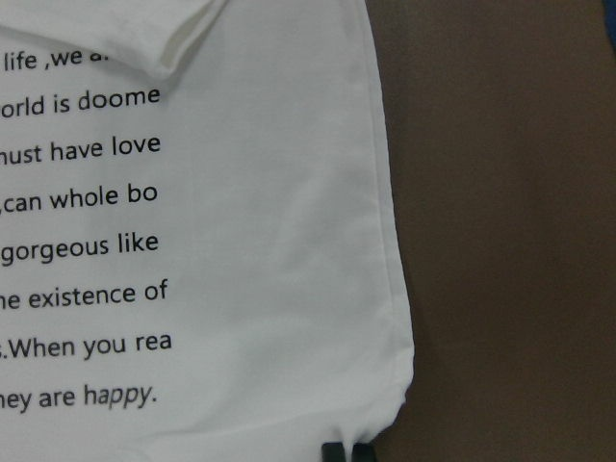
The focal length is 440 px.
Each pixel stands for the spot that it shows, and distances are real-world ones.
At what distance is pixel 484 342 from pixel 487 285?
0.024 meters

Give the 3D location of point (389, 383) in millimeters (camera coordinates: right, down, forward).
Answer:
(33, 64, 186)

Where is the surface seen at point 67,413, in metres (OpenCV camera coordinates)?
(-0.107, 0.082, 0.197)

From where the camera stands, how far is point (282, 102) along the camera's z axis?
0.653 feet

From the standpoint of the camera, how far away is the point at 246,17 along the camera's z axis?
0.663ft

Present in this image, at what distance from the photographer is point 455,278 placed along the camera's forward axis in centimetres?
19.2

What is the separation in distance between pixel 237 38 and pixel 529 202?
14.8 cm

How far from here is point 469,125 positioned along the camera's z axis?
0.195 meters

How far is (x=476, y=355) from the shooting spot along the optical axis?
19.0 centimetres

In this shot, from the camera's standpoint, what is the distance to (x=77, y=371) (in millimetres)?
198

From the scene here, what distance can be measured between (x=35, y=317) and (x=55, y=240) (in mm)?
36

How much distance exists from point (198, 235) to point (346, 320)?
75 millimetres

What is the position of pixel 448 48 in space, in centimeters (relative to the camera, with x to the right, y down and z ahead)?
(6.2, -8.0, 19.7)

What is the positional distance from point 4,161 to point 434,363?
0.703ft

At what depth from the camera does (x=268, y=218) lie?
196 millimetres

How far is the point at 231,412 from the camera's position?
192 mm

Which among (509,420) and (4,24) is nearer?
(509,420)

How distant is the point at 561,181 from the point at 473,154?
0.129 feet

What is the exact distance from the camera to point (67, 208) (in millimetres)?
202
